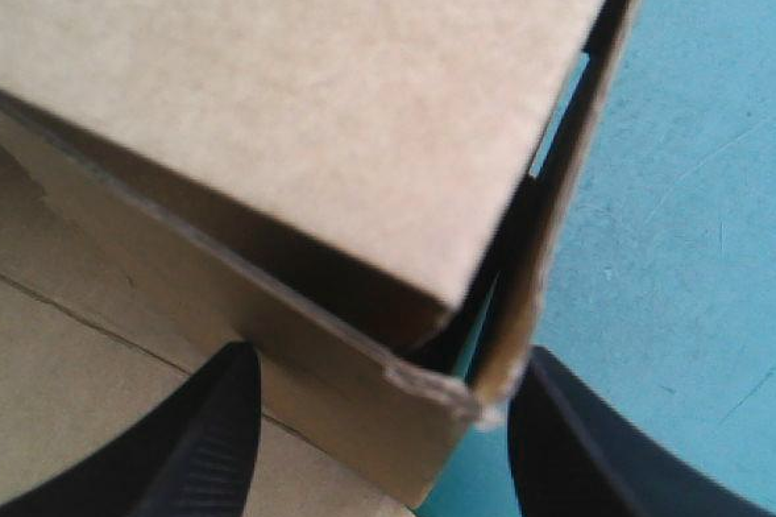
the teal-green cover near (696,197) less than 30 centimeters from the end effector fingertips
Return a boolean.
true
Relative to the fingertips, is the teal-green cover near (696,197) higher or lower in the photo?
higher
